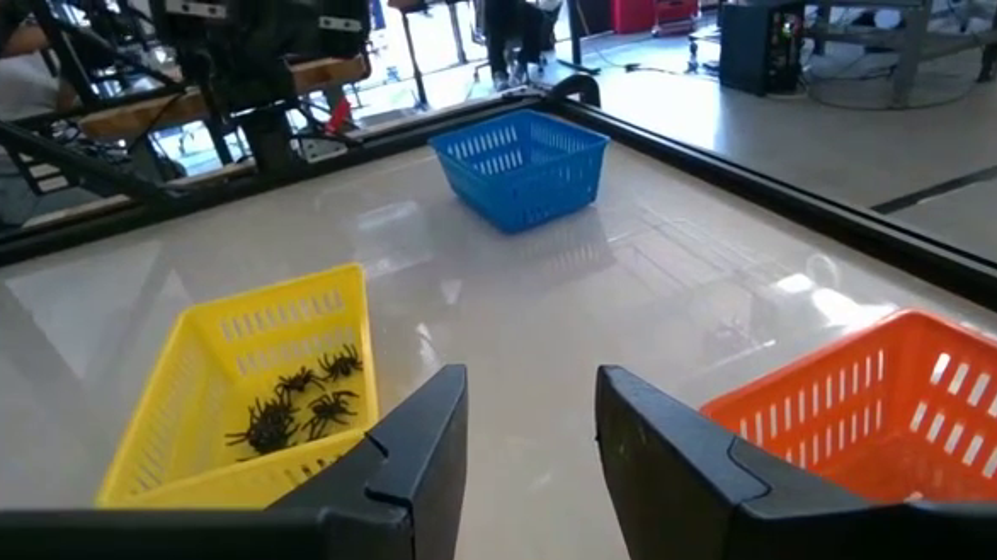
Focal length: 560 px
Operator: How far sideways must you move the gripper to be aligned with the orange basket seen at (904, 409)? (in centimeters) Return JSON. Count right as positive.
Robot: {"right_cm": 16.5}
Operator: Would the orange basket seen at (904, 409) remain out ahead of the end effector after it moves 8 cm forward? Return JSON.
Robot: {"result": true}
Operator: Up-down offset from the TCP line to the orange basket seen at (904, 409), per the wrist camera? (in centimeters) Return JSON. Positive means down.
Robot: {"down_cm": 6.9}
